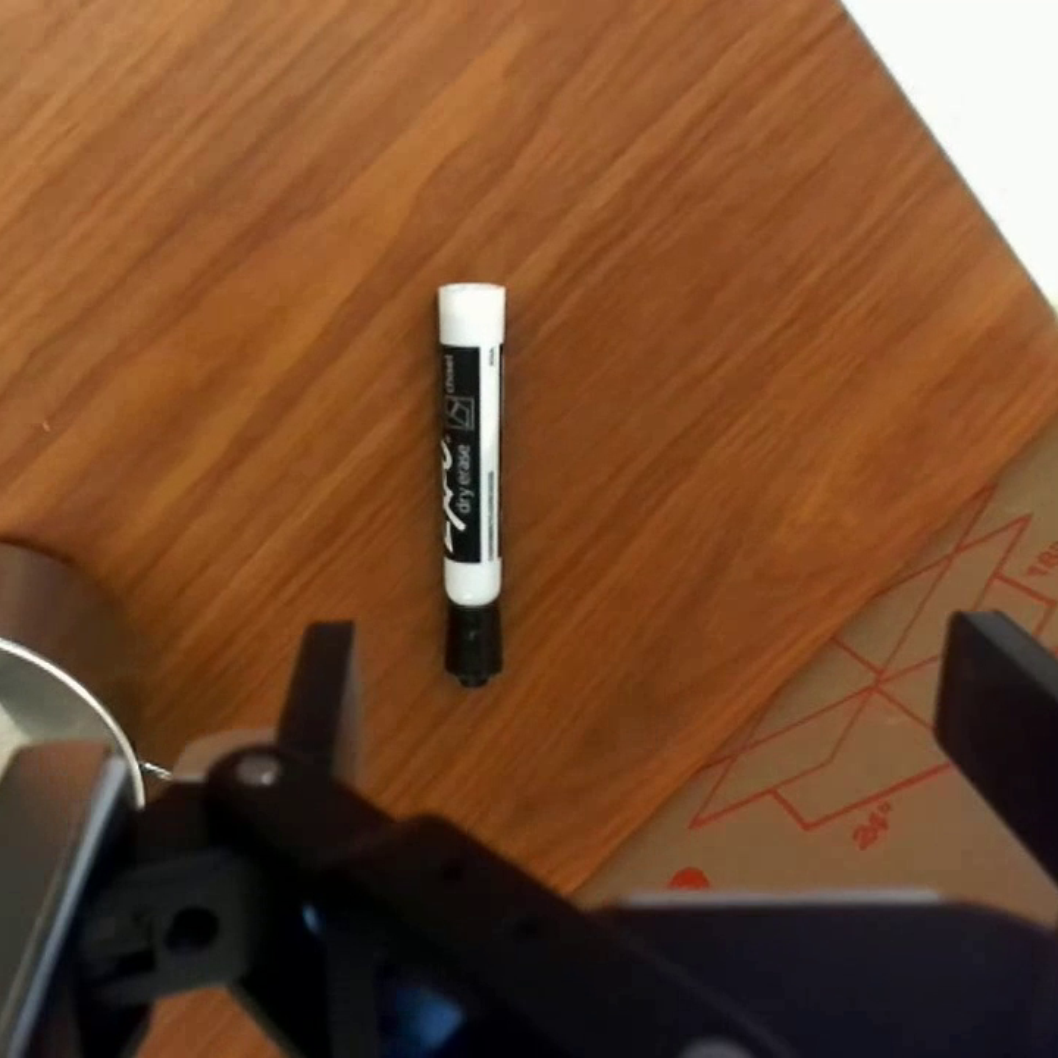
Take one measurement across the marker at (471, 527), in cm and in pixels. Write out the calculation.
Physical span ≈ 12.5 cm
Endpoints: (471, 284), (471, 686)
Span in pixels = 686 - 284 = 402 px
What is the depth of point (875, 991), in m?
0.084
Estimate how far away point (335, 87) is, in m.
0.285
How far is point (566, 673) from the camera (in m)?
0.357
